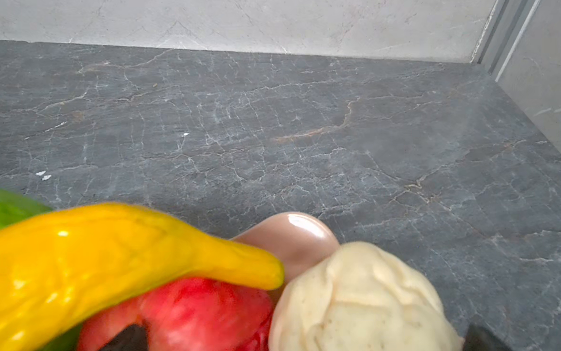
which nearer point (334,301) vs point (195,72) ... point (334,301)
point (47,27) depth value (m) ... 0.428
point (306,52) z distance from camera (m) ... 0.453
